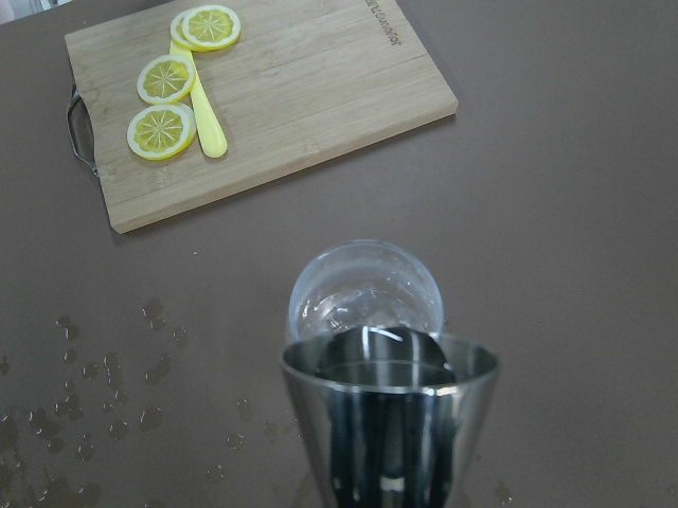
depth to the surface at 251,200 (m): 0.441
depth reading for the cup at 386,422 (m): 0.213
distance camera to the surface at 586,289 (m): 0.399
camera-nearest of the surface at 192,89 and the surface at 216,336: surface at 216,336
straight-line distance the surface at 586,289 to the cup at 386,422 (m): 0.263
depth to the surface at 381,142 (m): 0.459
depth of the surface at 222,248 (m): 0.425
